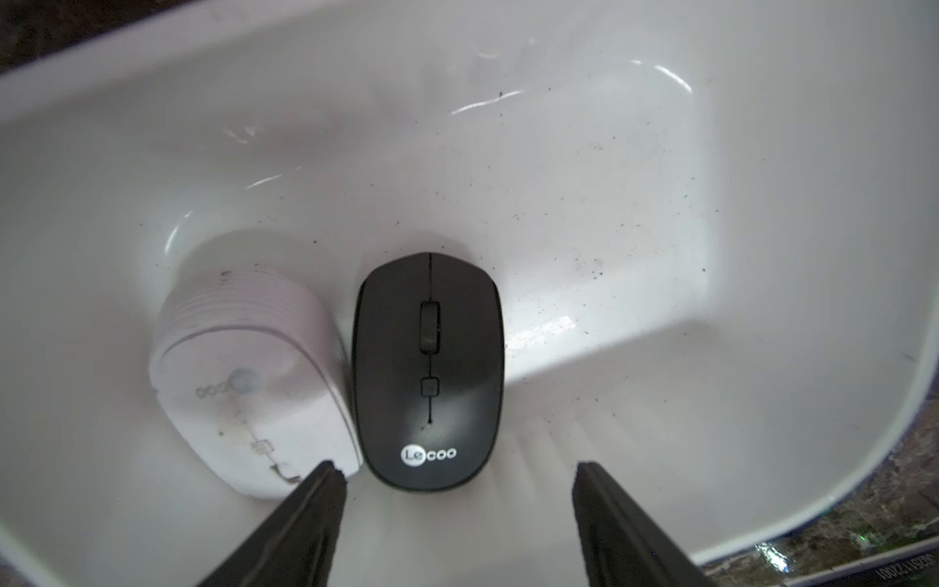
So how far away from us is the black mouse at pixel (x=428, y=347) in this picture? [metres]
0.116 metres

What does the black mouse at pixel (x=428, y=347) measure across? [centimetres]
5.5 centimetres

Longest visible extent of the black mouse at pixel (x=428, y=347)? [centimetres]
8.3 centimetres

